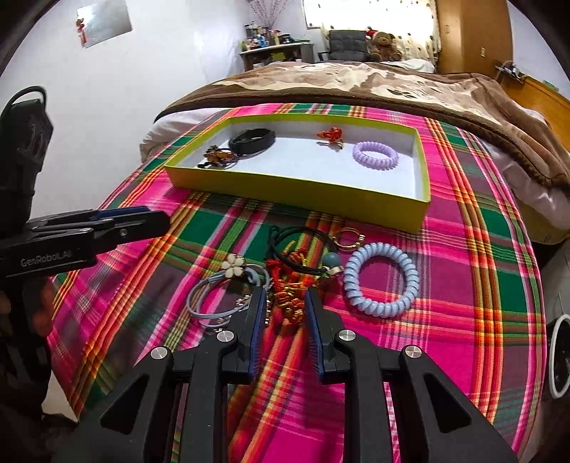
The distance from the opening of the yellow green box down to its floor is 3.1 cm.
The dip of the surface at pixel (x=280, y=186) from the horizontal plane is 83°.
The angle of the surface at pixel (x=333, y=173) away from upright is 89°.
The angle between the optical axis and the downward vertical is 42°.
